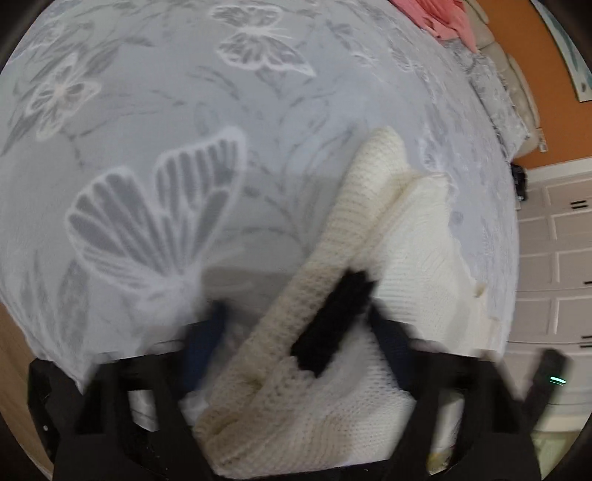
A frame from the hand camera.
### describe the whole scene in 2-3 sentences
The camera looks over a bed with a grey cover printed with white butterflies and leaves, and a cream knit garment with a black patch lies near the gripper. At the far end there's a pinkish-red cloth and a patterned pillow by the headboard. Beyond the bed are an orange wall and pale cabinets with dark handles.

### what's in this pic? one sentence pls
A cream knit garment with a black patch lies on a grey bedspread with a butterfly print, with the gripper's dark fingers in front of it.

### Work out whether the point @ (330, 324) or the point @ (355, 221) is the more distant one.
the point @ (355, 221)

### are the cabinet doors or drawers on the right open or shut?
shut

